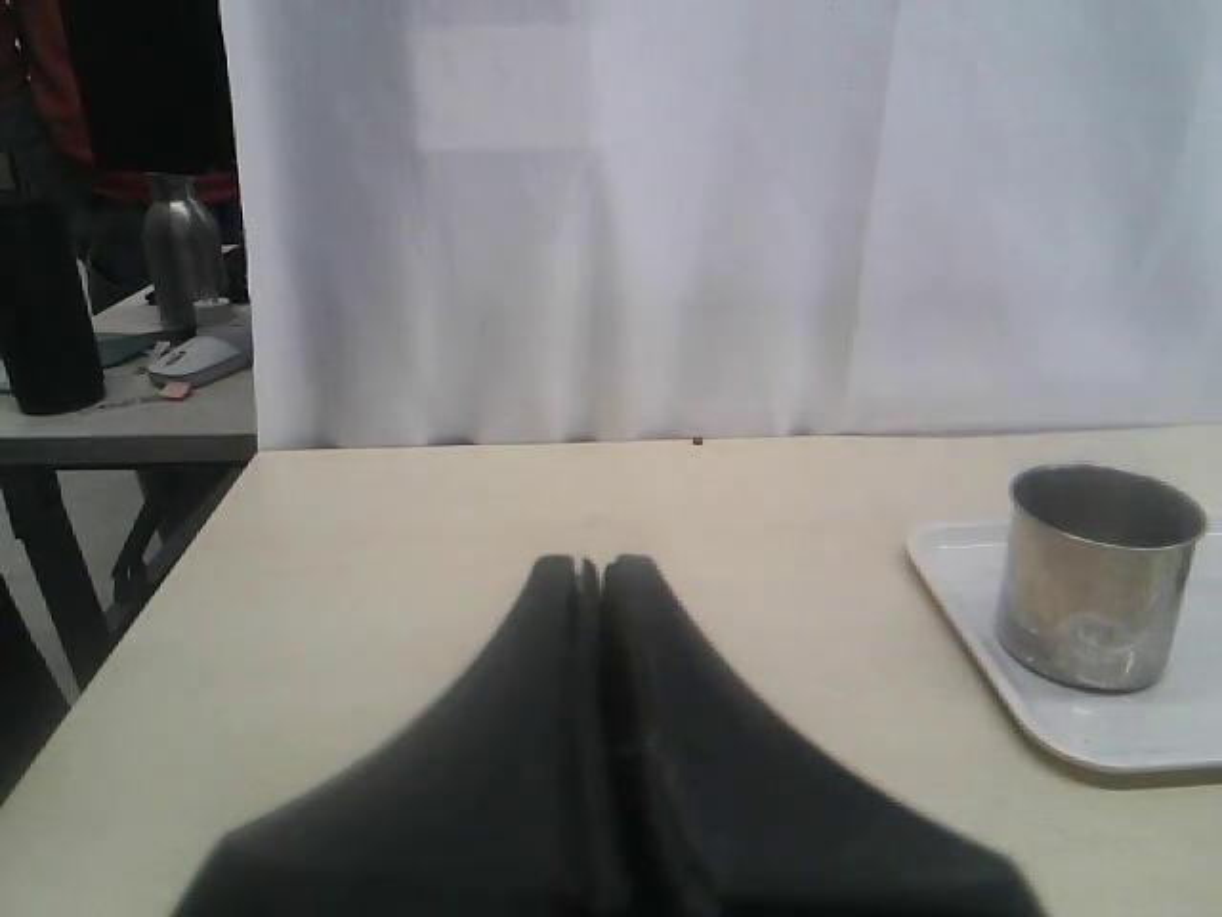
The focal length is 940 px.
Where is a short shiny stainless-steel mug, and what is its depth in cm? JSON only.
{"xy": [1100, 612], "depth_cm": 40.4}
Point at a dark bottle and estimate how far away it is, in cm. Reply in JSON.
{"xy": [48, 348], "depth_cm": 85.4}
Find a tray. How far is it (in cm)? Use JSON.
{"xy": [1165, 726], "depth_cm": 40.9}
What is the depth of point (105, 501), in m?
1.633
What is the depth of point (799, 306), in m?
0.658
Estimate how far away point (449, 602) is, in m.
0.507
